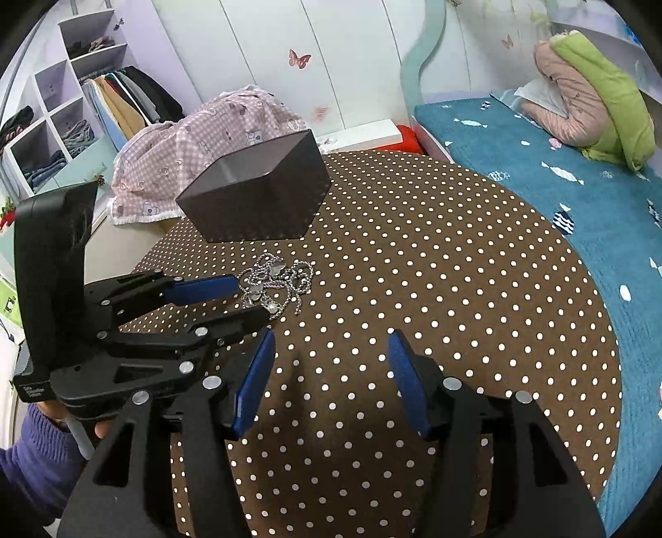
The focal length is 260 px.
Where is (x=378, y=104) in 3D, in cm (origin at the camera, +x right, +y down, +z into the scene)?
(26.8, -92.7, 121.0)

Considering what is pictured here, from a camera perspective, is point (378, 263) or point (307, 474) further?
point (378, 263)

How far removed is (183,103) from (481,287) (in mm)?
1651

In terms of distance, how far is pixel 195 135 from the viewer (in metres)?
0.682

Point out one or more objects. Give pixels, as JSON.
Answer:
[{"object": "teal blanket", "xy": [559, 174]}]

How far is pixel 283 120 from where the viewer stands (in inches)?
41.89

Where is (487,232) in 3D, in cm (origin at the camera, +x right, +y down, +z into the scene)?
(11.6, -2.8, 16.3)

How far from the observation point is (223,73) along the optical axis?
103.1cm

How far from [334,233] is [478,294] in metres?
0.126

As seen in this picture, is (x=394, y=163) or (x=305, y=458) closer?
(x=305, y=458)

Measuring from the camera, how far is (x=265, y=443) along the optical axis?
0.118 m

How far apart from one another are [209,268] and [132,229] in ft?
3.042

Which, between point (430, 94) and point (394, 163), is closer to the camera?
point (394, 163)

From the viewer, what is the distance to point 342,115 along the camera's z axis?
1275mm

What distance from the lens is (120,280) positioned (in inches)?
5.76

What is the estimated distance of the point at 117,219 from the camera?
2.425 feet

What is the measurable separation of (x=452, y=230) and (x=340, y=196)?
121 millimetres

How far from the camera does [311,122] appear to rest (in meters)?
1.312
